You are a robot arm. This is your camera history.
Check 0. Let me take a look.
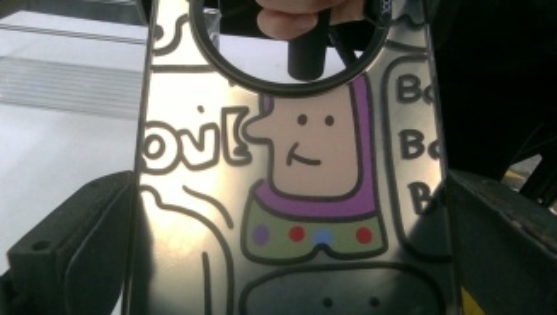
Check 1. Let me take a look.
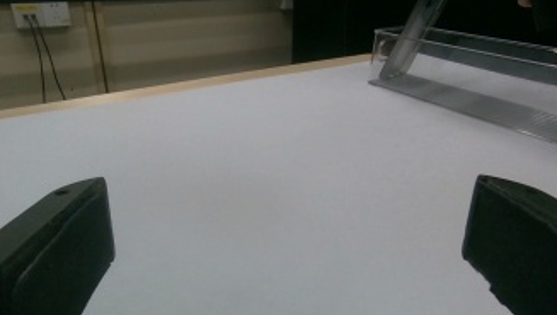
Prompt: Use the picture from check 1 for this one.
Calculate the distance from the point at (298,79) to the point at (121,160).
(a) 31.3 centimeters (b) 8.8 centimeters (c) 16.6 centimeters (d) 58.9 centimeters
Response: (a)

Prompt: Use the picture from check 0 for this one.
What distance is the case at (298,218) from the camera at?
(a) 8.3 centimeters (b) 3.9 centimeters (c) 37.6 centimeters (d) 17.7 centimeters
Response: (a)

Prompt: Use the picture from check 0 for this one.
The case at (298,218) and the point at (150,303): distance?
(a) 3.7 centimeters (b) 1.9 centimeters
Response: (a)

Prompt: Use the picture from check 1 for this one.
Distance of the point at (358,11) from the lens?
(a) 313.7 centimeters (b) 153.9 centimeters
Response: (b)

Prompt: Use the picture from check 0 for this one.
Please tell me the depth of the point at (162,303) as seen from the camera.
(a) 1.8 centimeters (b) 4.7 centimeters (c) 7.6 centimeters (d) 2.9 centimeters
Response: (c)

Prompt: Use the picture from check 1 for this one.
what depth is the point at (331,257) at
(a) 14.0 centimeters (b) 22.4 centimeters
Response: (b)

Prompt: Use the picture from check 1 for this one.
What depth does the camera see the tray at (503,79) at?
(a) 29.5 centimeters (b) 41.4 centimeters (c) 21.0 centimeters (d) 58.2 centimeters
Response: (b)

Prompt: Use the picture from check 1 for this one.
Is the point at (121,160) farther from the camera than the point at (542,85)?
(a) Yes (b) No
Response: (b)

